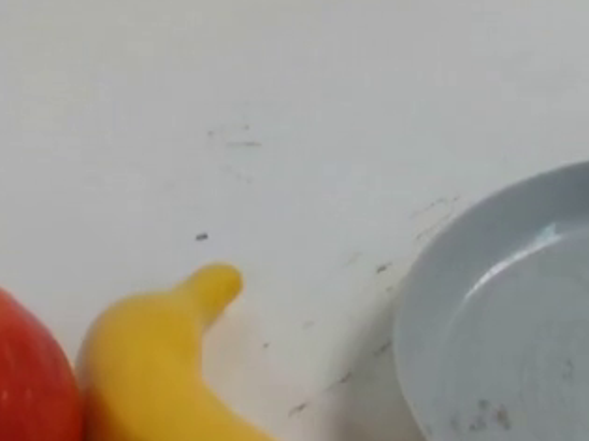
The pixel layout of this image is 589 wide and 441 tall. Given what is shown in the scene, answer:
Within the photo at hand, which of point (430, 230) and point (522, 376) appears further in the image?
point (430, 230)

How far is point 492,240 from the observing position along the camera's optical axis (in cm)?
34.7

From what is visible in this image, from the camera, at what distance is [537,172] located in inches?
15.58

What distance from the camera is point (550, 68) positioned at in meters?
0.453

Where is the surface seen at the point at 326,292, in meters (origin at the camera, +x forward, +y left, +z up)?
(0.353, -0.010, -0.023)

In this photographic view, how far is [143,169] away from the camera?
1.382ft

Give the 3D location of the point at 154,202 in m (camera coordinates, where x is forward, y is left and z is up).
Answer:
(0.402, 0.049, 0.006)

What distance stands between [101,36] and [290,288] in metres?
0.203

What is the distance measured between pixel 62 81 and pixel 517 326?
0.789 feet

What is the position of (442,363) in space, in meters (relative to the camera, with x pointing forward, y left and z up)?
(0.313, -0.041, -0.040)

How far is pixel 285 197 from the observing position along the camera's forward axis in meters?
0.398

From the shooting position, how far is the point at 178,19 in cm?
51.9

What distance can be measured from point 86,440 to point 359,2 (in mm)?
300

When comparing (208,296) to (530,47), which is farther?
(530,47)

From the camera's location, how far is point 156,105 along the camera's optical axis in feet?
1.500

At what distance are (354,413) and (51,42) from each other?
270 millimetres

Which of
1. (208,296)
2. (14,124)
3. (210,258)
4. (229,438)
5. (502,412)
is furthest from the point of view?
(14,124)

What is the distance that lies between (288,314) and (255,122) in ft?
0.380

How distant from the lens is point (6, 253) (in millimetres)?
387

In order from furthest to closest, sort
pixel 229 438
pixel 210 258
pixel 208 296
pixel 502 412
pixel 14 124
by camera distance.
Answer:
pixel 14 124 > pixel 210 258 > pixel 208 296 > pixel 502 412 > pixel 229 438

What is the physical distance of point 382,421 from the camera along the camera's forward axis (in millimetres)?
305

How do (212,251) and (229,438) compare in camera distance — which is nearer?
(229,438)

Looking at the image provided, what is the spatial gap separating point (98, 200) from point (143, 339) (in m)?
0.126
